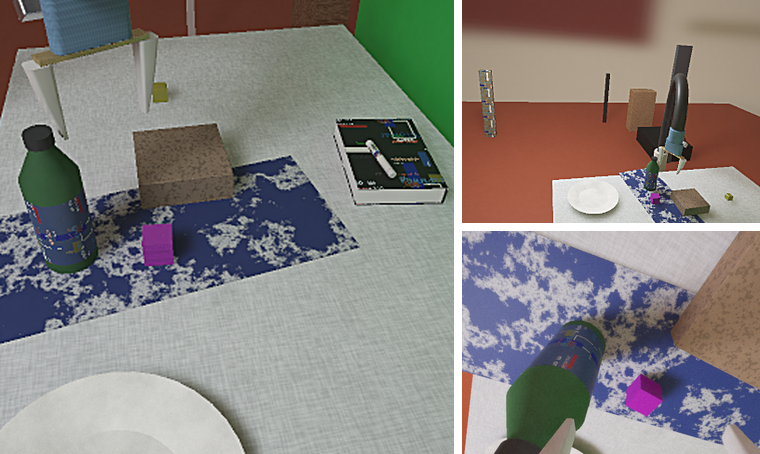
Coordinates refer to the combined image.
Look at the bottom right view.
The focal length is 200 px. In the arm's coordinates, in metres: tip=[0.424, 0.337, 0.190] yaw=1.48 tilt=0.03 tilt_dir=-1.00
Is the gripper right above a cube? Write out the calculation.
Cube: at (643, 395)
Spot straight below the gripper: (643, 335)
Gap right in the picture ≈ 0.004 m
Gap up in the picture ≈ -0.067 m
Picture right, in the arm's axes = (cos(yaw), sin(yaw)) = (cos(1.48), sin(1.48)) = (0.091, 0.996)
Picture up, in the arm's axes = (-sin(yaw), cos(yaw)) = (-0.996, 0.091)
Move = gap right × picture right + gap up × picture up = 0.004 × (0.091, 0.996) + (-0.067) × (-0.996, 0.091) = (0.067, -0.002) m
New position = tip + move = (0.424, 0.337) + (0.067, -0.002) = (0.491, 0.335) m
Length of the move = √(0.067² + (-0.002)²) = 0.067 m
Lined up (within 0.02 m)? 0.067 ≥ 0.02, so no
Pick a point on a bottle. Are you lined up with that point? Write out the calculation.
Bottle: at (548, 397)
Spot straight below the gripper: (643, 335)
Gap right in the picture ≈ -0.069 m
Gap up in the picture ≈ 0.009 m, after correcting for the viewing angle (in raw pixels, the point is below the landing spot)
Picture right, in the arm's axes = (cos(yaw), sin(yaw)) = (cos(1.48), sin(1.48)) = (0.091, 0.996)
Picture up, in the arm's axes = (-sin(yaw), cos(yaw)) = (-0.996, 0.091)
Move = gap right × picture right + gap up × picture up = -0.069 × (0.091, 0.996) + 0.009 × (-0.996, 0.091) = (-0.015, -0.068) m
New position = tip + move = (0.424, 0.337) + (-0.015, -0.068) = (0.409, 0.269) m
Length of the move = √((-0.015)² + (-0.068)²) = 0.070 m
Lined up (within 0.02 m)? 0.070 ≥ 0.02, so no
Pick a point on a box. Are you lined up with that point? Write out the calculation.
Box: at (755, 306)
Spot straight below the gripper: (643, 335)
Gap right in the picture ≈ 0.097 m
Gap up in the picture ≈ 0.050 m
Picture right, in the arm's axes = (cos(yaw), sin(yaw)) = (cos(1.48), sin(1.48)) = (0.091, 0.996)
Picture up, in the arm's axes = (-sin(yaw), cos(yaw)) = (-0.996, 0.091)
Move = gap right × picture right + gap up × picture up = 0.097 × (0.091, 0.996) + 0.050 × (-0.996, 0.091) = (-0.041, 0.101) m
New position = tip + move = (0.424, 0.337) + (-0.041, 0.101) = (0.383, 0.438) m
Length of the move = √((-0.041)² + 0.101²) = 0.109 m
Lined up (within 0.02 m)? 0.109 ≥ 0.02, so no
